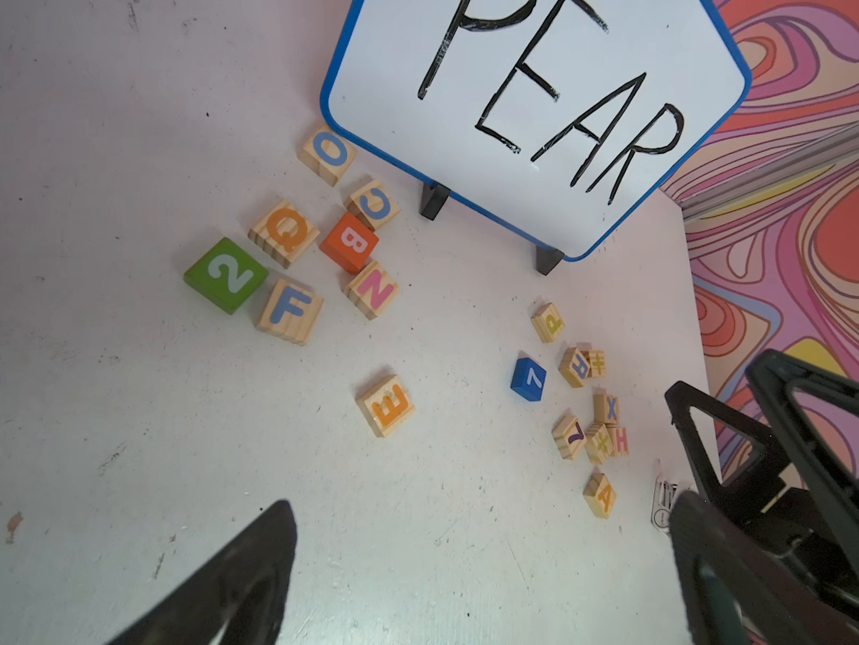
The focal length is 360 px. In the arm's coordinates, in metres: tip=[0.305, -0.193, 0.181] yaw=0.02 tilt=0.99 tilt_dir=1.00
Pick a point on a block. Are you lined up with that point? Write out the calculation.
Block: at (599, 495)
Spot straight below the gripper: (290, 473)
Gap right in the image ≈ 0.299 m
Gap up in the image ≈ -0.037 m
Image right, in the arm's axes = (cos(yaw), sin(yaw)) = (cos(0.02), sin(0.02)) = (1.000, 0.020)
Image up, in the arm's axes = (-sin(yaw), cos(yaw)) = (-0.020, 1.000)
Move = gap right × image right + gap up × image up = 0.299 × (1.000, 0.020) + (-0.037) × (-0.020, 1.000) = (0.300, -0.031) m
New position = tip + move = (0.305, -0.193) + (0.300, -0.031) = (0.605, -0.224) m
Distance to move = √(0.300² + (-0.031)²) = 0.302 m
Lined up (within 0.02 m)? 0.302 ≥ 0.02, so no
